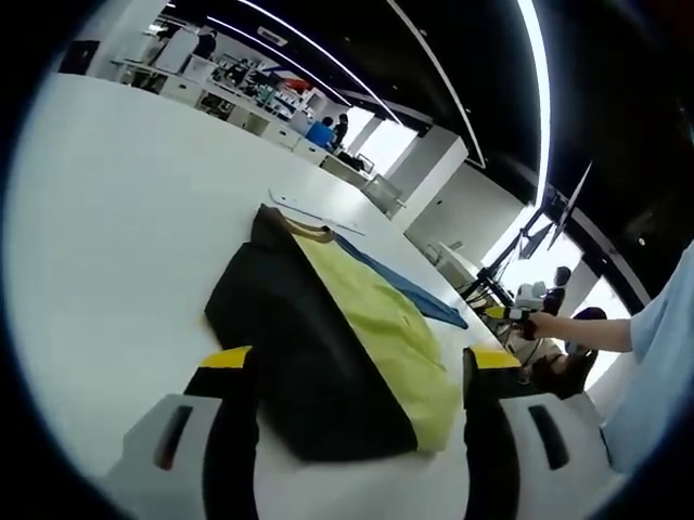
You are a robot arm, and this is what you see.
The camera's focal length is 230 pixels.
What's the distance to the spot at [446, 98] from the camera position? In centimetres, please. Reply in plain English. The distance between the lens and the spot at [446, 98] is 298 cm.
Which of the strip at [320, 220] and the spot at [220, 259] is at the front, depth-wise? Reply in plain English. Of the spot at [220, 259] and the strip at [320, 220], the one nearer the lens is the spot at [220, 259].
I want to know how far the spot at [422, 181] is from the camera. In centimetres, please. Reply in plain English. The spot at [422, 181] is at a depth of 411 cm.
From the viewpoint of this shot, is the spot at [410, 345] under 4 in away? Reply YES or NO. NO.
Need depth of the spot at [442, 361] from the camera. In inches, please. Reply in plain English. The spot at [442, 361] is at a depth of 13 in.
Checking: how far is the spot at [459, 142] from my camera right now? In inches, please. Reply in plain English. The spot at [459, 142] has a depth from the camera of 154 in.
